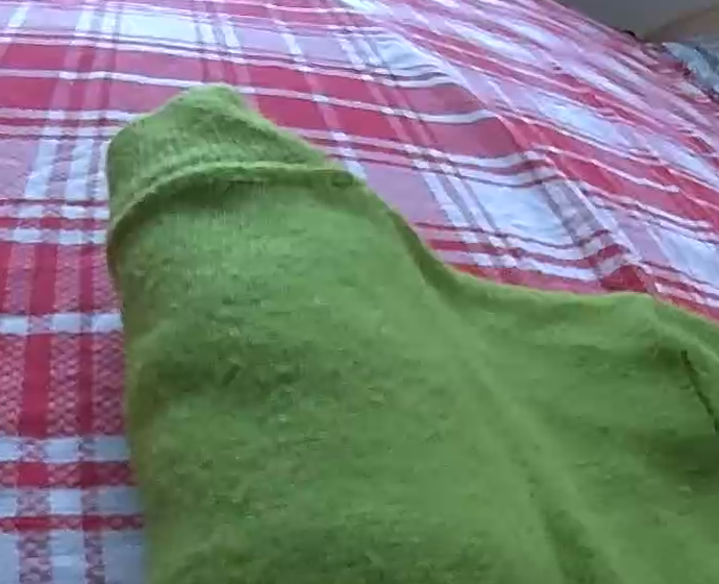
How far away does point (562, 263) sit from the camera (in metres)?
0.279

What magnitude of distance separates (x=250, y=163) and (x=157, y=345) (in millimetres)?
51

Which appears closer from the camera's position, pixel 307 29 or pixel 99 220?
pixel 99 220

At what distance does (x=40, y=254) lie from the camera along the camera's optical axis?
0.552 ft

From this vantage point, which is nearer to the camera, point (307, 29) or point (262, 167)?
point (262, 167)

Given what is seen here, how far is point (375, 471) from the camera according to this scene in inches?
3.58

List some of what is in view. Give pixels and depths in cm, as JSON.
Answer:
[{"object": "green knitted sweater", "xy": [372, 534], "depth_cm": 8.2}]

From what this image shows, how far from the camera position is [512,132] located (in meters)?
0.366

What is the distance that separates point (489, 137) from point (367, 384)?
0.286 metres

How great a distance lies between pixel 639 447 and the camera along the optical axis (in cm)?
16.0

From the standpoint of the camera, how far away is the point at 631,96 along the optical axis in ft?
2.326

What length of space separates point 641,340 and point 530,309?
0.118ft

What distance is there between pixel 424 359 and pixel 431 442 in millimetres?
19

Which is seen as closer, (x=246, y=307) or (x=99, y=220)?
(x=246, y=307)

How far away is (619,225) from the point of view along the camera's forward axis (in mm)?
354

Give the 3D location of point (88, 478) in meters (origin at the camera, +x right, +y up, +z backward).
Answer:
(-0.057, -0.037, -0.121)

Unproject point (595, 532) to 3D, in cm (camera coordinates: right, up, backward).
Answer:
(5.3, -5.0, -12.6)

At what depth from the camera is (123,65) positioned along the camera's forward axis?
294 mm
